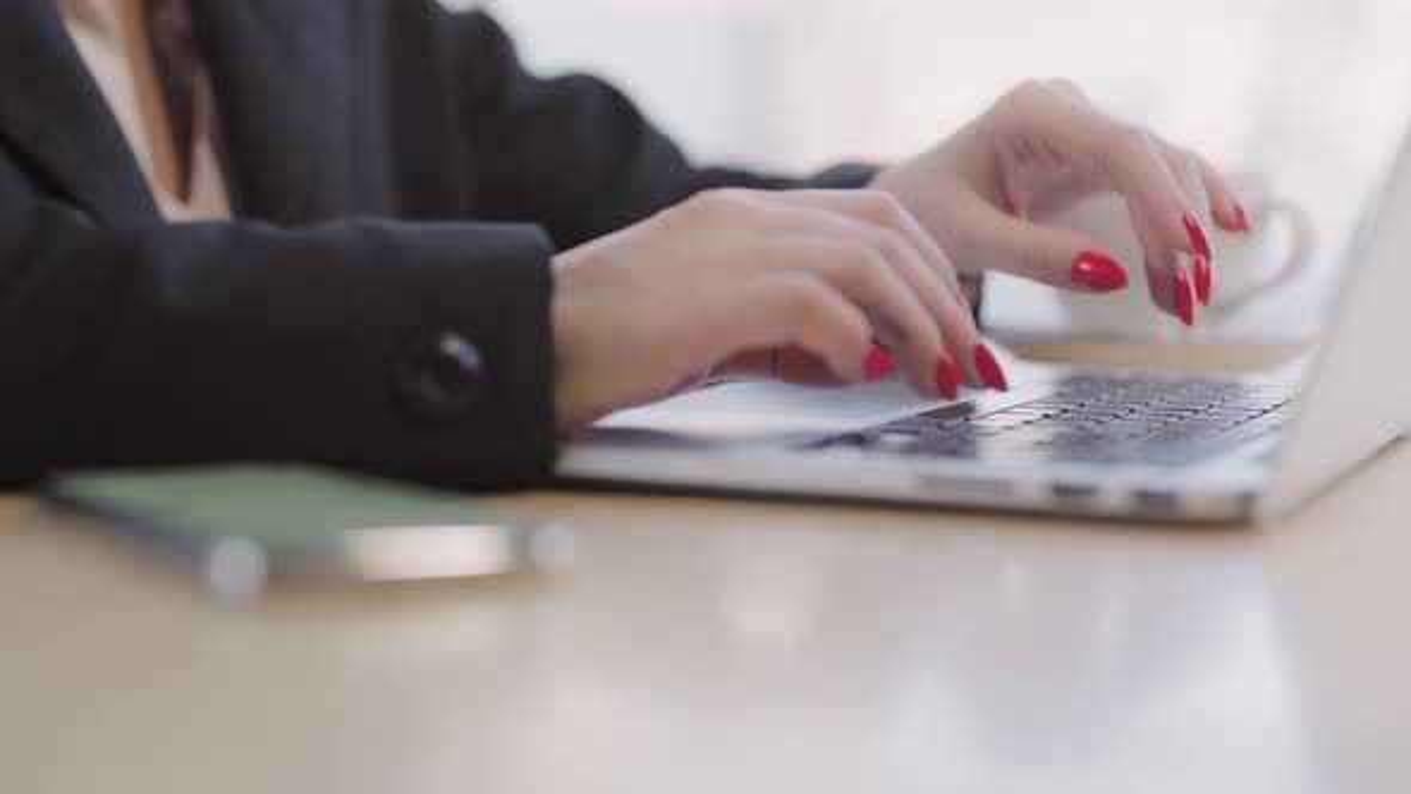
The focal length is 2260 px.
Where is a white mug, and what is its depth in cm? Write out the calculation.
Position in the image: (1230, 264)
Edge pixels: (1058, 300), (1311, 233)
Span in pixels = √((1311 − 1058)² + (300 − 233)²) = 262 px
Physical span ≈ 11.7 cm
Depth = focal length × physical span ÷ span in pixels = 2260 × 11.7 ÷ 262 = 100.9 cm
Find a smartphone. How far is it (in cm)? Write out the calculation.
Position in the image: (309, 527)
Edge pixels: (46, 493), (567, 551)
Span in pixels = √((567 − 46)² + (551 − 493)²) = 524 px
Physical span ≈ 12.3 cm
Depth = focal length × physical span ÷ span in pixels = 2260 × 12.3 ÷ 524 = 53.0 cm
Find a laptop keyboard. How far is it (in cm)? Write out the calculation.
Position in the image: (1096, 424)
Edge pixels: (823, 443), (1292, 410)
Span in pixels = √((1292 − 823)² + (443 − 410)²) = 470 px
Physical span ≈ 14.5 cm
Depth = focal length × physical span ÷ span in pixels = 2260 × 14.5 ÷ 470 = 69.7 cm
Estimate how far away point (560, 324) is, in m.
0.654
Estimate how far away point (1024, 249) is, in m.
0.803
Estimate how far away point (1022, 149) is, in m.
0.865
